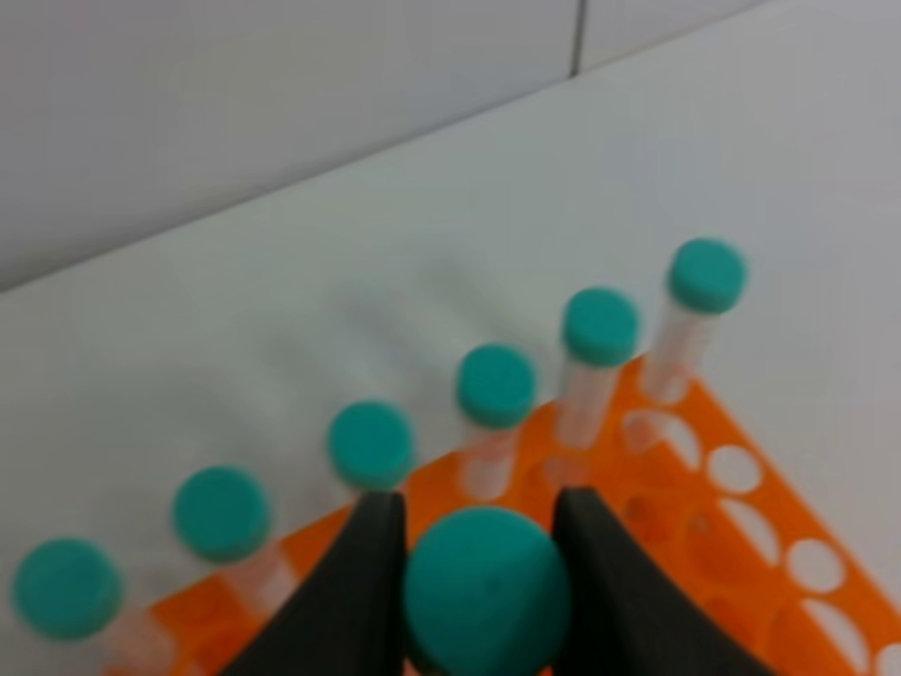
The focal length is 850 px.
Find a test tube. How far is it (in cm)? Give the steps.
Position in the image: (486, 593)
Edges: (403, 590), (570, 590)
Apparent span = 570 - 403 = 167 px
Real span ≈ 1.9 cm
Depth = focal length · real span / apparent span = 850 · 1.9 / 167 = 9.7 cm
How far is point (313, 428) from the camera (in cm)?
32.6
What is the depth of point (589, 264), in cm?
37.2
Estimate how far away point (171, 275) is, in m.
0.37
